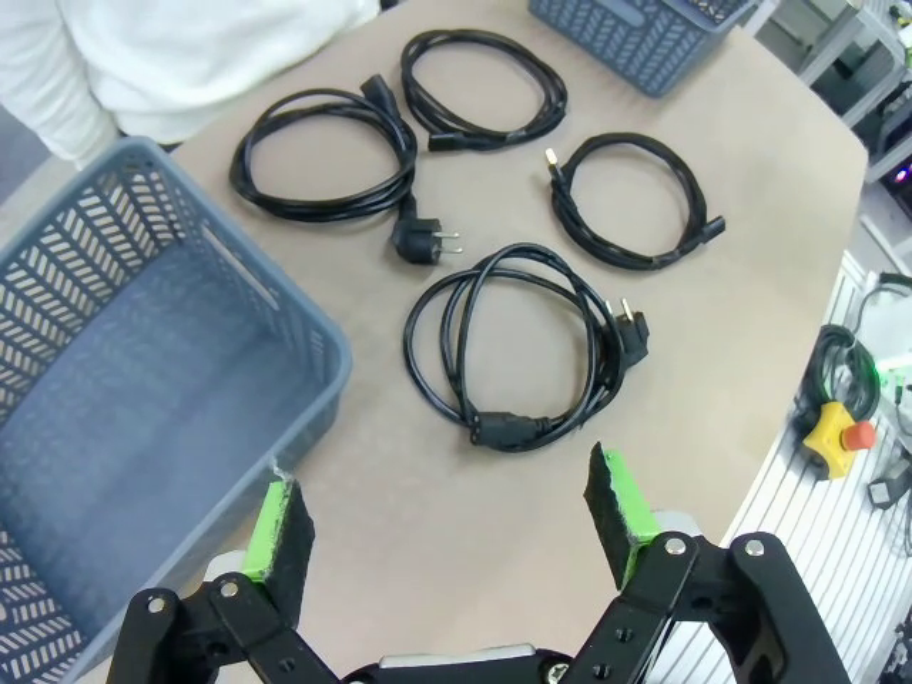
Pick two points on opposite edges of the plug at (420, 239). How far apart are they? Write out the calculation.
Real span: about 4.1 cm
Edge pixels: (404, 260), (438, 219)
Apparent span = sqrt((438 - 404)^2 + (260 - 219)^2) = 53 px
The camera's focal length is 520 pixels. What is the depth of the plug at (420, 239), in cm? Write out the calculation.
Depth = focal length * real span / apparent span = 520 * 4.1 / 53 = 40.2 cm
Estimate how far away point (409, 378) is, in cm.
38.3
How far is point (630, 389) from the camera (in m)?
0.412
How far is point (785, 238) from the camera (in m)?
0.503
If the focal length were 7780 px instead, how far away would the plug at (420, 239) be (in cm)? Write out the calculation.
Depth = focal length * real span / apparent span = 7780 * 4.1 / 53 = 601.8 cm
